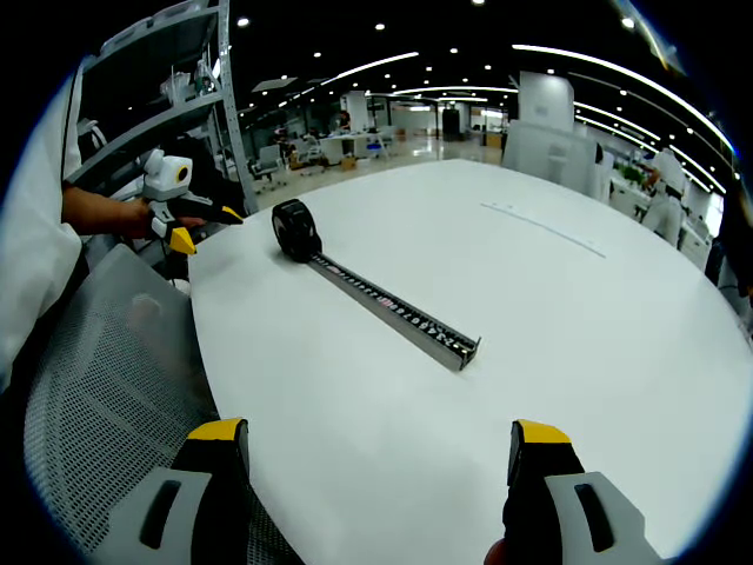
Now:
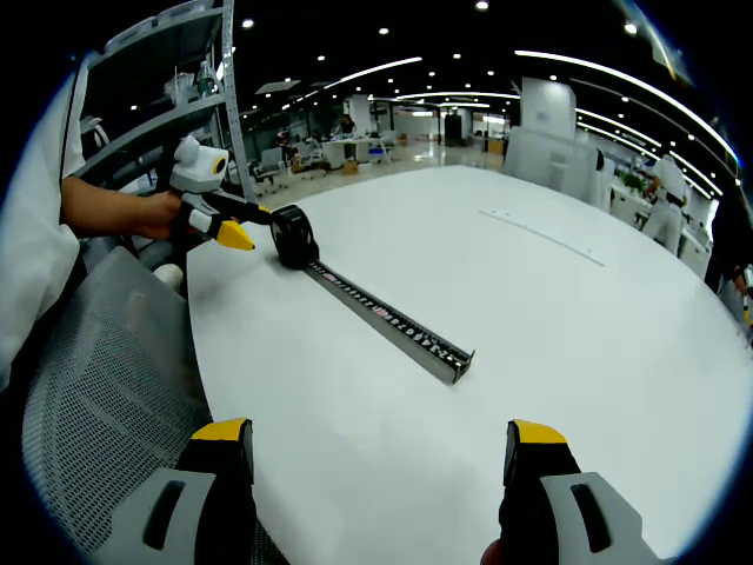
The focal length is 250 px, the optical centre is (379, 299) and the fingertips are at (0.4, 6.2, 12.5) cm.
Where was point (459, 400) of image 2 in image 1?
[465, 390]
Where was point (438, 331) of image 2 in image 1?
[443, 320]
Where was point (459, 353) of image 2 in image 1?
[465, 340]
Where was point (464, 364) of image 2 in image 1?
[470, 351]
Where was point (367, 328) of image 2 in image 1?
[373, 319]
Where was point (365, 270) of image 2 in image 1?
[368, 262]
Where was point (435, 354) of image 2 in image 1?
[442, 343]
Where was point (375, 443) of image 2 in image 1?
[377, 440]
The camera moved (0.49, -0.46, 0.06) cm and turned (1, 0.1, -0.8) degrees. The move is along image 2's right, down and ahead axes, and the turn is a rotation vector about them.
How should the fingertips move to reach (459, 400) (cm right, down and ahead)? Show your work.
Same point in image 1: (465, 390)
Lens distortion: small
Without the rotation = (465, 390) rotated by (-1, -0.1, 0.8) degrees = (464, 396)
Shift in x = 464 − 459 = 5 px, too small to triangulate
Depth by eye ≈ 17.0 cm
Right of the camera ≈ 6.0 cm
Down from the camera ≈ 7.6 cm
Offset = (right, down, depth) − fingertips = (6.0, 7.6, 17.0) − (0.4, 6.2, 12.5) = (5.6, 1.4, 4.5) cm
Is that point where the fingertips would close? no
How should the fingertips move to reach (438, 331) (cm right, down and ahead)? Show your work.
Same point in image 1: (443, 320)
Lens distortion: small
Without the rotation = (443, 320) rotated by (-1, -0.1, 0.8) degrees = (442, 325)
Shift in y = 325 − 331 = -6 px, too small to triangulate
Depth by eye ≈ 23.0 cm
Right of the camera = (x − centre x) × depth / focal length = (438 − 379) × 23.0 / 250 = 5.4 cm
Down from the camera = (y − centre y) × depth / focal length = (331 − 299) × 23.0 / 250 = 2.9 cm
Offset = (right, down, depth) − fingertips = (5.4, 2.9, 23.0) − (0.4, 6.2, 12.5) = (5.0, -3.3, 10.5) cm
Is that point where the fingertips would close? no
